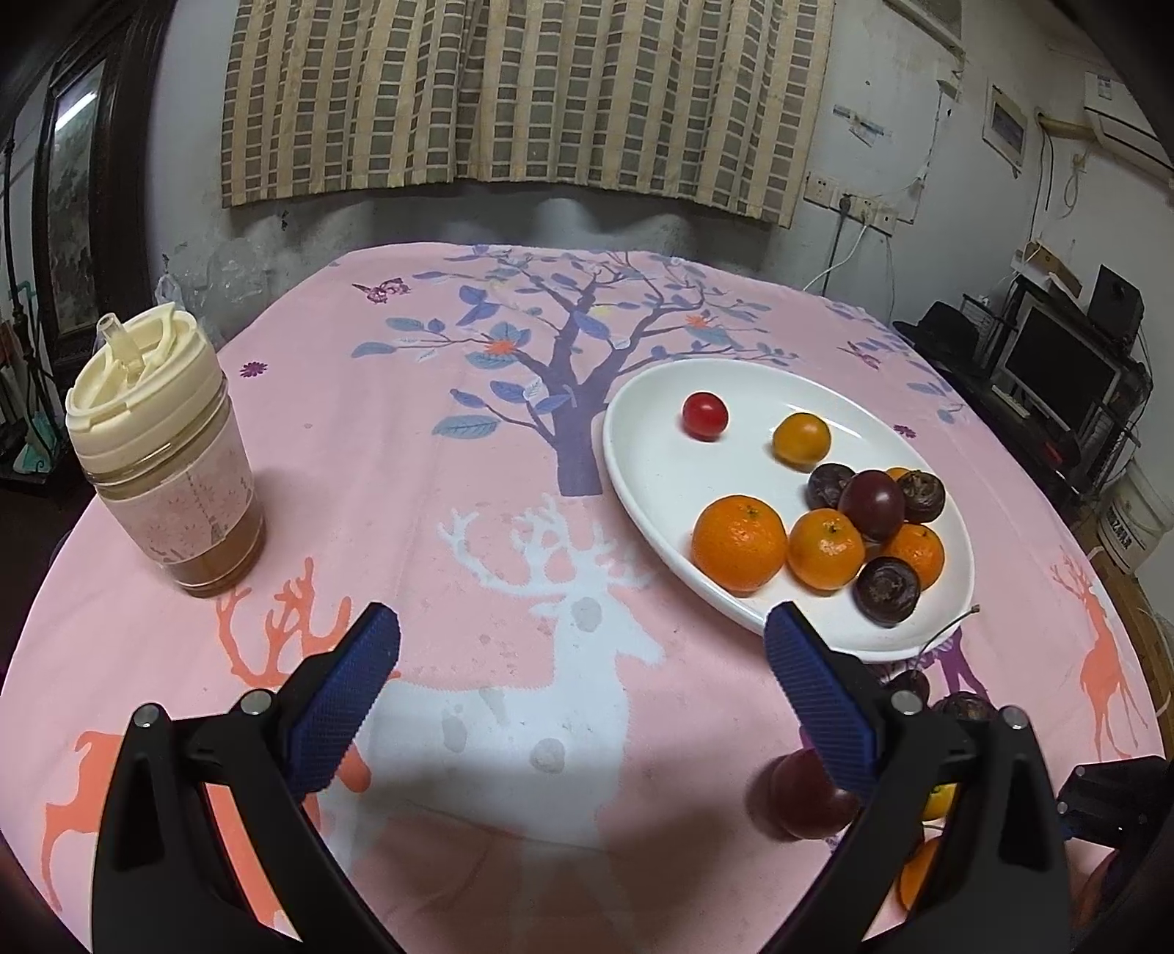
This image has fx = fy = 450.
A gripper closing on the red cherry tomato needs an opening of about 0.03 meters.
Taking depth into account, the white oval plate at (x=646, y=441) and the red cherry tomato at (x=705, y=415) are 0.04 meters apart.
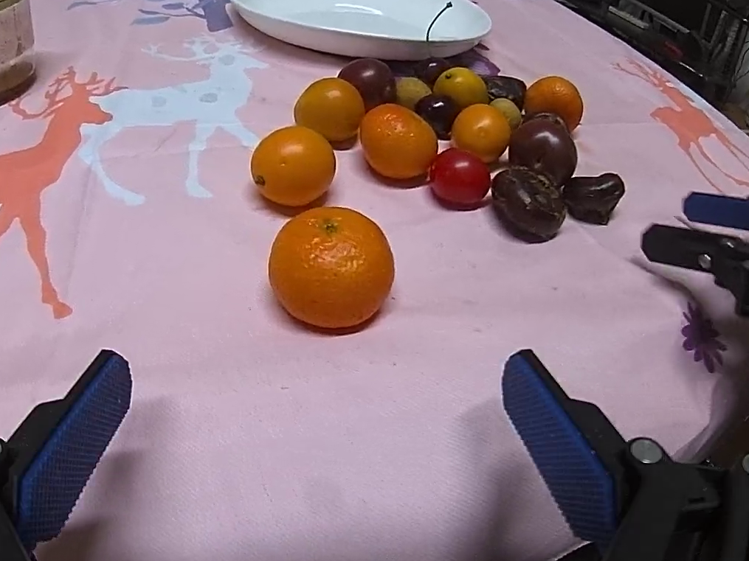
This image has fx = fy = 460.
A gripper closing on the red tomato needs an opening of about 0.03 meters.
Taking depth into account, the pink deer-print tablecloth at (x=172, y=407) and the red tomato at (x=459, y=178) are 0.16 meters apart.
